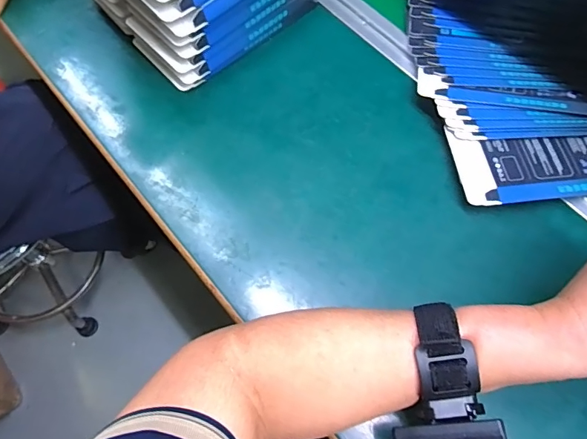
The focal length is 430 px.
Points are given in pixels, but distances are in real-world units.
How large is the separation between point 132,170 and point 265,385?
246 millimetres

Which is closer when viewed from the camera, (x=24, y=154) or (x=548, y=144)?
(x=548, y=144)

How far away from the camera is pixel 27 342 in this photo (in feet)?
3.395

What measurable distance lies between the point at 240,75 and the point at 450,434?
0.378 m

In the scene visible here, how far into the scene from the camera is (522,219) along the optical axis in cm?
38.9

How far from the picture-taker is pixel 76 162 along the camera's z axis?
2.246 feet

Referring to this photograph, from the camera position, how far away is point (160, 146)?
0.426m

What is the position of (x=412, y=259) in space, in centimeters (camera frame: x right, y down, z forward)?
(10.4, 3.5, 37.5)

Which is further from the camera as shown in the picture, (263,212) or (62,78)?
(62,78)

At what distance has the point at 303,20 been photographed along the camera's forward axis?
0.490 meters

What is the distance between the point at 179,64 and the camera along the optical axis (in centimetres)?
42.1

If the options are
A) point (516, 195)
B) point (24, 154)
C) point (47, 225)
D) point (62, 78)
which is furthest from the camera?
point (47, 225)

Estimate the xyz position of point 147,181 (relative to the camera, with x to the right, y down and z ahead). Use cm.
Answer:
(-13.6, -3.6, 40.7)

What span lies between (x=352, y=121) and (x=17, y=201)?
0.553m

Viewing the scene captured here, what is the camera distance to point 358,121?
43.1 cm

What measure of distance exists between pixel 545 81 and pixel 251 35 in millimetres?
299

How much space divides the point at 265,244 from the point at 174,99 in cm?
18.7

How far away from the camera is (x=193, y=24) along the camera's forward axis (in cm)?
37.3

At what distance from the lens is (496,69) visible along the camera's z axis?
16.94 inches

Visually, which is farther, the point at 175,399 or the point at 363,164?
the point at 363,164

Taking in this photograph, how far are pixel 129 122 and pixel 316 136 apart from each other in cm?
18.9

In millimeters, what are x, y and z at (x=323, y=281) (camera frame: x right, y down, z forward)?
(26, 53, 368)

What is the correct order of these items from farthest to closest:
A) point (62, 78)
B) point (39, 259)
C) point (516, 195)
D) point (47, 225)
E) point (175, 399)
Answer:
point (39, 259) > point (47, 225) > point (62, 78) > point (516, 195) > point (175, 399)
